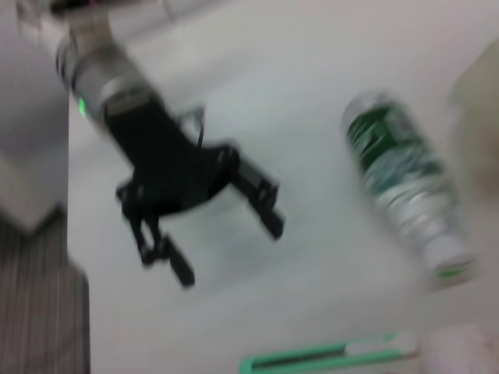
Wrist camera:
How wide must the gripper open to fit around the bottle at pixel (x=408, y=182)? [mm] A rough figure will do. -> 56 millimetres.
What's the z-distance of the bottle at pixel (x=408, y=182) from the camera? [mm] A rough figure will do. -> 350 millimetres.
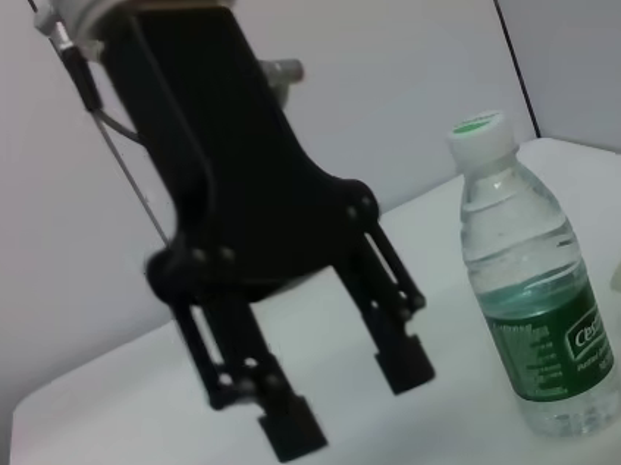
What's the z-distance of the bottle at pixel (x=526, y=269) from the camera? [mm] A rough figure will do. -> 441 millimetres.
